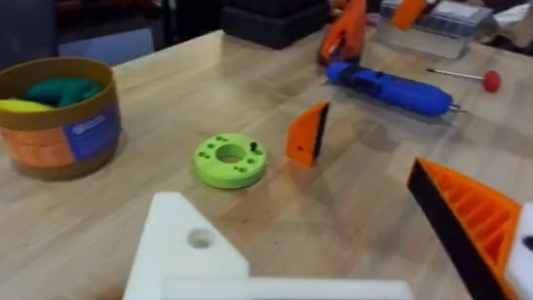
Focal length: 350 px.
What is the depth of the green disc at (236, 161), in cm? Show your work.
Real size ≈ 8.6 cm
Endpoints: (194, 161), (266, 161)
Apparent size = 266 - 194 = 72 px
Distance from the camera = focal length × real size / apparent size = 350 × 8.6 / 72 = 41.8 cm
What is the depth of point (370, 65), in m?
0.711
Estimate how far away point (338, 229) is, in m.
0.372
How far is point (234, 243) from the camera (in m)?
0.354
